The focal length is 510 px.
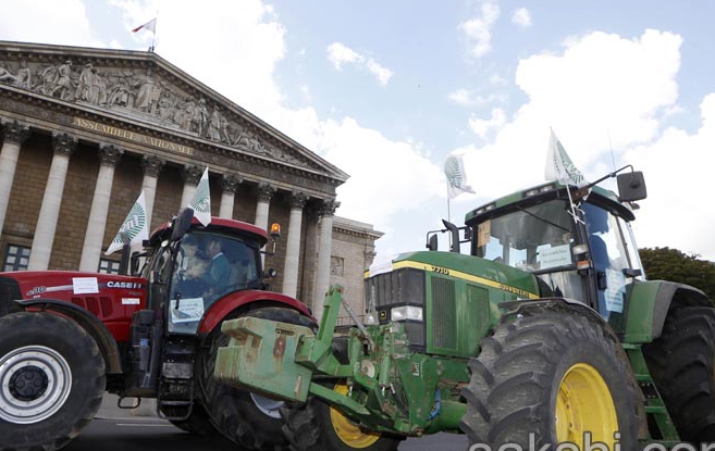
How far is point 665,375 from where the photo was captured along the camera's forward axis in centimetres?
486

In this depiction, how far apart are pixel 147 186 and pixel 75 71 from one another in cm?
728

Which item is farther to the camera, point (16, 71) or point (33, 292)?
point (16, 71)

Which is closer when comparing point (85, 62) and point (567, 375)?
point (567, 375)

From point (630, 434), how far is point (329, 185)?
1198 inches

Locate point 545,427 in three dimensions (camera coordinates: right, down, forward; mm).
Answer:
(1032, 1124, 2921)

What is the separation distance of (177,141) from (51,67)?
7272 millimetres

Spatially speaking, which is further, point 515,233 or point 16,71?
point 16,71

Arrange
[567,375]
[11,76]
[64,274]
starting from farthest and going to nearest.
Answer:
[11,76]
[64,274]
[567,375]

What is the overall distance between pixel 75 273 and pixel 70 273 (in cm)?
6

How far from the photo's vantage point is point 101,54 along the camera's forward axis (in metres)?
26.6

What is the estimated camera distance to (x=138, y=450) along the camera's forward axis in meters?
5.76

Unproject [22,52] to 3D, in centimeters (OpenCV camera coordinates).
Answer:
(-1692, -873, 2422)

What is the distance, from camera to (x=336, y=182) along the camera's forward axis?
33.5 metres

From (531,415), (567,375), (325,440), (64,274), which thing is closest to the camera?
(531,415)

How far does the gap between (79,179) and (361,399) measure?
27577mm

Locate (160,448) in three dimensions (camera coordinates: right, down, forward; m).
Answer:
(-2.44, 2.75, 6.05)

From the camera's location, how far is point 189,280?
663 centimetres

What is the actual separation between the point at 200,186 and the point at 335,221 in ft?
98.8

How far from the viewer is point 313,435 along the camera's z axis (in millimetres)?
4654

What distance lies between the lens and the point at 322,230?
32.6 meters

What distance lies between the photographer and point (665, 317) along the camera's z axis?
4.92m

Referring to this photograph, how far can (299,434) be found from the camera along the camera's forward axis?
15.4 feet
